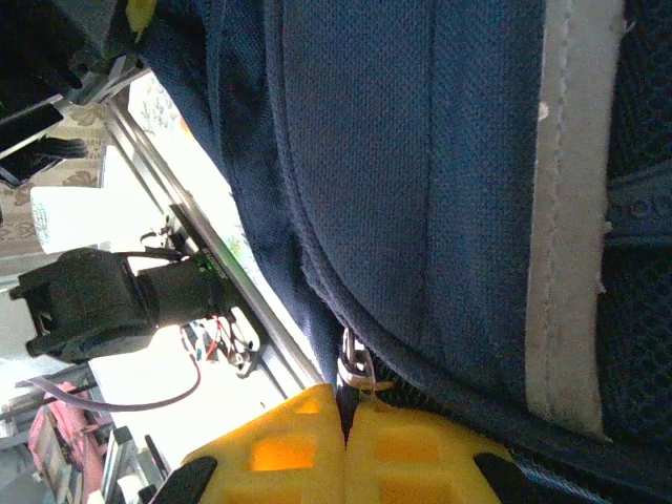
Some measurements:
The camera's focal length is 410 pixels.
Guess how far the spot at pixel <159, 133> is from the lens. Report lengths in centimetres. 45.1
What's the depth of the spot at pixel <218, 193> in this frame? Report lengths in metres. 0.385
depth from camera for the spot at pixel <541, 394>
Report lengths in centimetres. 6.4
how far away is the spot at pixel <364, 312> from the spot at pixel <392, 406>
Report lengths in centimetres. 1.9
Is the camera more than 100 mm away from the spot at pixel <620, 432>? No.
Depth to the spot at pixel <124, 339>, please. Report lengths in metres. 0.330
